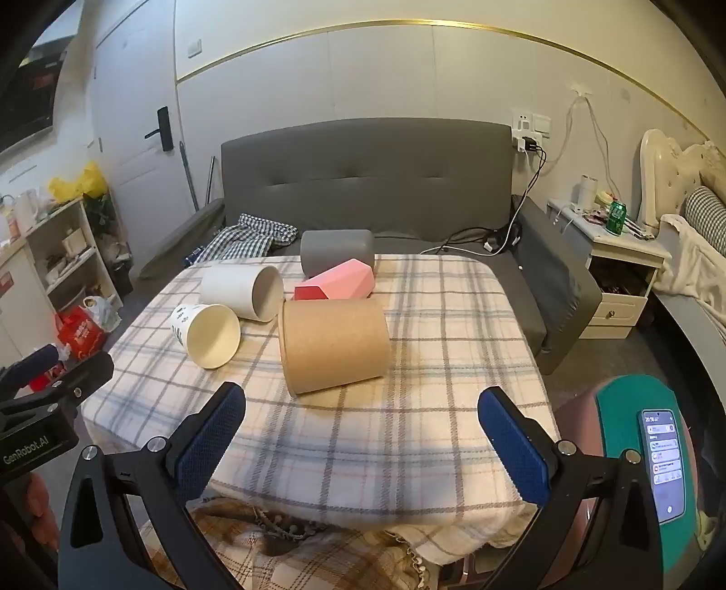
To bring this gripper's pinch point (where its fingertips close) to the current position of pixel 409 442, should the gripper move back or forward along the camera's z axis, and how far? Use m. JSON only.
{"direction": "forward", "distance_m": 0.077}

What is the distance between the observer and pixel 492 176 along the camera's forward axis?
32.23 inches

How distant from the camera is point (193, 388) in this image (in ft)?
0.838

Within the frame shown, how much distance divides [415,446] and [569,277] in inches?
22.28

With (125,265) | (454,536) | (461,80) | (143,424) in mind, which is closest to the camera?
(454,536)

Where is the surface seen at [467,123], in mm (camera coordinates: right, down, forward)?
(352, -615, 756)

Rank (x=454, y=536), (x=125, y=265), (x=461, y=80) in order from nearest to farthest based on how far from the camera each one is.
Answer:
(x=454, y=536)
(x=461, y=80)
(x=125, y=265)

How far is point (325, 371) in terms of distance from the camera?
8.27 inches

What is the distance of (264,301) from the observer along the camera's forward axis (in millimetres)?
349

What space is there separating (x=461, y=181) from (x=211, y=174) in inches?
42.96

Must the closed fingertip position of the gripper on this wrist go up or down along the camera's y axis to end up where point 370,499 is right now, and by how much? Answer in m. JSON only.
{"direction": "down", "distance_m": 0.105}

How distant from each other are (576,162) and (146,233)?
2.357 metres

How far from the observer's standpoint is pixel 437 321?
0.325 m

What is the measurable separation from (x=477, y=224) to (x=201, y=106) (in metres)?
1.309

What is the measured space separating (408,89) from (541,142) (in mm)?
537

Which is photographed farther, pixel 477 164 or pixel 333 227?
pixel 333 227

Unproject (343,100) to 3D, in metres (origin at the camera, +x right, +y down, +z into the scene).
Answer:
(-0.073, -0.764, 0.841)

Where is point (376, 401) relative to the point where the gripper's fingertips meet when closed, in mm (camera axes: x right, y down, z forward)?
(11, 51, 112)

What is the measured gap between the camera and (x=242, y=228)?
0.988 metres

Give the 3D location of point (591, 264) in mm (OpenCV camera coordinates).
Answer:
(794, -138, 727)

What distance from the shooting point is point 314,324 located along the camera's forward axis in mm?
214

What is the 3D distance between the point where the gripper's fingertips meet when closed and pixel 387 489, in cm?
11.1

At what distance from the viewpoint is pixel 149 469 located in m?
0.048

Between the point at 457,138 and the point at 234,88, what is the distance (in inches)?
37.05

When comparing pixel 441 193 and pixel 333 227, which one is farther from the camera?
pixel 333 227

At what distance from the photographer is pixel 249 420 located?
22.7 centimetres

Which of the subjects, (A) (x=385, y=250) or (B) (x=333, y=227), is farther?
(B) (x=333, y=227)
